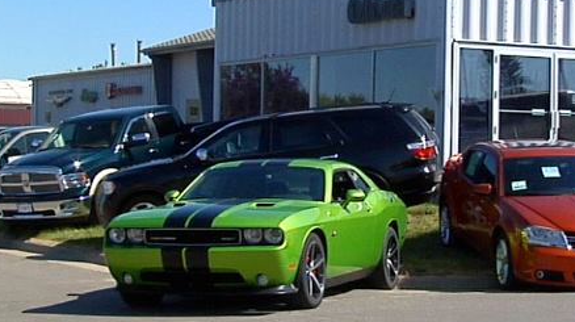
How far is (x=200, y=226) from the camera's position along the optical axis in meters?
11.5

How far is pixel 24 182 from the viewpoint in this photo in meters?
19.6

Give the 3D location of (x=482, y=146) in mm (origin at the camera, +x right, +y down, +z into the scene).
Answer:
(2623, -193, 16164)

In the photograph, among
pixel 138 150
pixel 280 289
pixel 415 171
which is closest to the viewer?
pixel 280 289

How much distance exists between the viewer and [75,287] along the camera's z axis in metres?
14.4

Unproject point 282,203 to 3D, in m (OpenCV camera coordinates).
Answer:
(-0.05, 0.43, 12.37)

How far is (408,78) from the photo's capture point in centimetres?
2190

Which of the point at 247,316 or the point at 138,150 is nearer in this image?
the point at 247,316

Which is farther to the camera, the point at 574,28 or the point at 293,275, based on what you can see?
the point at 574,28

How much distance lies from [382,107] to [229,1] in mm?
10524

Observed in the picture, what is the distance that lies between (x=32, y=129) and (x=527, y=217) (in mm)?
13866

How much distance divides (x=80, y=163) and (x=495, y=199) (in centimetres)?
792

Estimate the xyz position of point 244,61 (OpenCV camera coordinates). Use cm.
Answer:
(-96, -224, 2712)

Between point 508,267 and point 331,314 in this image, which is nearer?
point 331,314

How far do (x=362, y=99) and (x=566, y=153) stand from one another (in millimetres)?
8431

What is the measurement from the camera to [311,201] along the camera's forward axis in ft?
41.3

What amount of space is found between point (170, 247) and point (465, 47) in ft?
35.4

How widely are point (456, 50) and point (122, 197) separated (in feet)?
22.0

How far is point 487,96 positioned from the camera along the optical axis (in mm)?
21362

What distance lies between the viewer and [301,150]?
59.4 feet

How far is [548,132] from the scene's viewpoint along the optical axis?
21.7 metres

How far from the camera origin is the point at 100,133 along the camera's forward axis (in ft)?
69.4

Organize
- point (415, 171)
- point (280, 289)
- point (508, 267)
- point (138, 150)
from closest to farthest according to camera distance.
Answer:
point (280, 289), point (508, 267), point (415, 171), point (138, 150)
